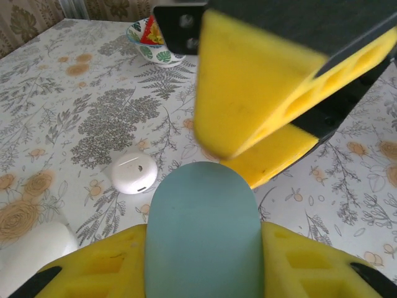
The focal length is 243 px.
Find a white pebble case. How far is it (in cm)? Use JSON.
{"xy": [132, 173], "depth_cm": 24.2}
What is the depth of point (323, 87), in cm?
6.8
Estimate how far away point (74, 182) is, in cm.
26.1
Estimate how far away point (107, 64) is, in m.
0.432
